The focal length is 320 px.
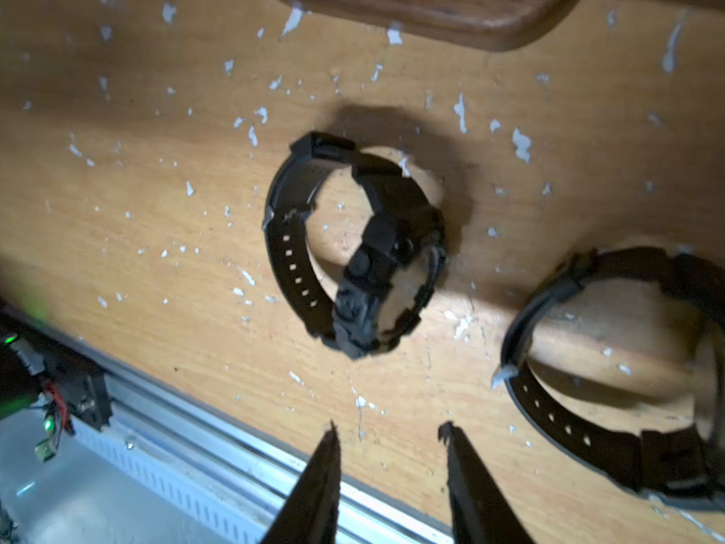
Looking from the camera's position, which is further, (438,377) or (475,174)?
(438,377)

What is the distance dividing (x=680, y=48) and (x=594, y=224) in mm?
51

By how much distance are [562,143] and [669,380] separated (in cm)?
9.1

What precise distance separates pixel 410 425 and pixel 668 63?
17.2 centimetres

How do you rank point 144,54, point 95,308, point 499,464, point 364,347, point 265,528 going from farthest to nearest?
1. point 95,308
2. point 265,528
3. point 144,54
4. point 499,464
5. point 364,347

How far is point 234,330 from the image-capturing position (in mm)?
211

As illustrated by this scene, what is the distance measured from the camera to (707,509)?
0.269 ft

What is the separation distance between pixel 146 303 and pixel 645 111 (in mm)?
297

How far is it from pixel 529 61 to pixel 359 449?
19.8cm

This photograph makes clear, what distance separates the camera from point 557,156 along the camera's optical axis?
0.105 metres

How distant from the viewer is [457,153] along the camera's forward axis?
0.119 meters

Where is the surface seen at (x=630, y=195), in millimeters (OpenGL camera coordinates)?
(90, 24, -99)

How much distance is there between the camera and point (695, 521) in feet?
0.395

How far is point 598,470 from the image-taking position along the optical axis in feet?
0.335

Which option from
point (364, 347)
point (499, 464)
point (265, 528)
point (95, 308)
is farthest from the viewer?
point (95, 308)

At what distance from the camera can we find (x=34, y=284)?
0.315 meters

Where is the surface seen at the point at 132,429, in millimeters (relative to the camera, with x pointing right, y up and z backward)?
(-206, -132, -305)

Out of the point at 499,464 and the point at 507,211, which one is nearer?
the point at 507,211

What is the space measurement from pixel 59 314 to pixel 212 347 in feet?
0.633

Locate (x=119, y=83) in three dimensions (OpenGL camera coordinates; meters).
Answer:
(-0.137, 0.100, -0.188)

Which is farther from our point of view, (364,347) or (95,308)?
(95,308)

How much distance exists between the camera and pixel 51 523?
1.647 feet

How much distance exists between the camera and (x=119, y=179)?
0.215 meters
